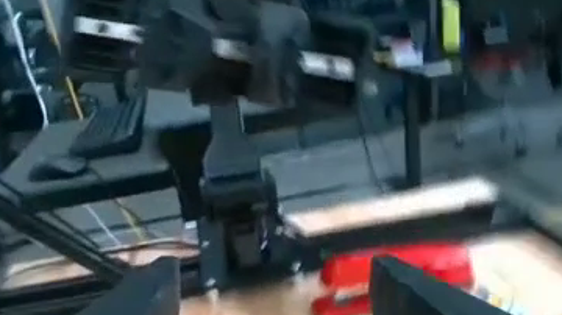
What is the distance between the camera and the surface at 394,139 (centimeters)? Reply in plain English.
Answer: The depth of the surface at 394,139 is 368 centimeters.
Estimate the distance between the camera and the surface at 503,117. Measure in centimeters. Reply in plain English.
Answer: The surface at 503,117 lies at roughly 360 centimeters from the camera.
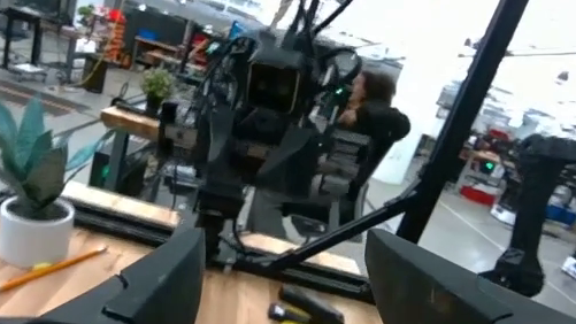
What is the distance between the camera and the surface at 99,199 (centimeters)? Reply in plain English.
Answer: The depth of the surface at 99,199 is 78 centimeters.
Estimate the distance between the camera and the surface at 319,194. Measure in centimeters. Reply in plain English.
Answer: The surface at 319,194 lies at roughly 33 centimeters from the camera.
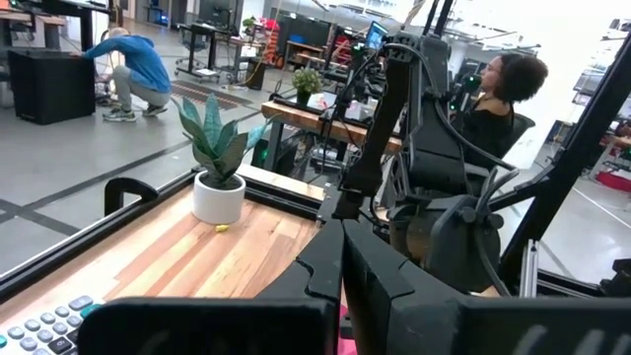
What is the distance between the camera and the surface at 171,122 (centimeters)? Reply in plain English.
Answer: The depth of the surface at 171,122 is 366 centimeters.
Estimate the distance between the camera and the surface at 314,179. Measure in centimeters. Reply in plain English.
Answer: The surface at 314,179 lies at roughly 277 centimeters from the camera.
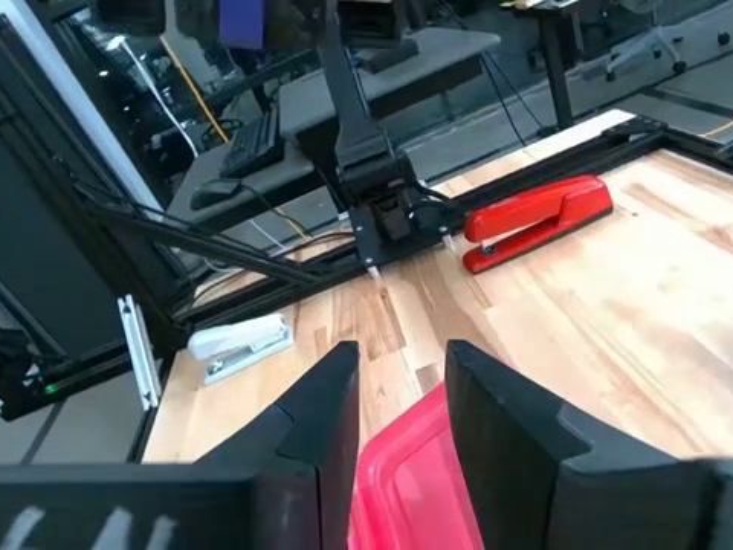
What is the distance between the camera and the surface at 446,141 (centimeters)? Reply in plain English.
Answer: The depth of the surface at 446,141 is 328 centimeters.
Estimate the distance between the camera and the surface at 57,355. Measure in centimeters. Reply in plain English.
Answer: The surface at 57,355 lies at roughly 75 centimeters from the camera.
